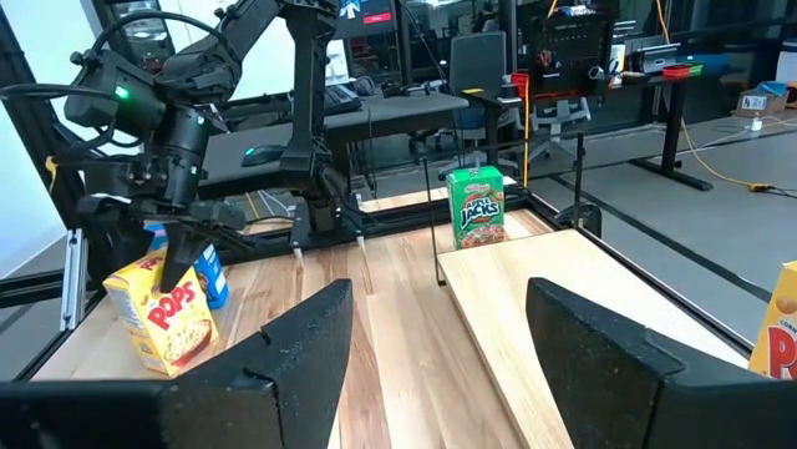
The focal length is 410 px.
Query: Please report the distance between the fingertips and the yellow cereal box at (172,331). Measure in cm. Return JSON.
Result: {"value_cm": 44.9}
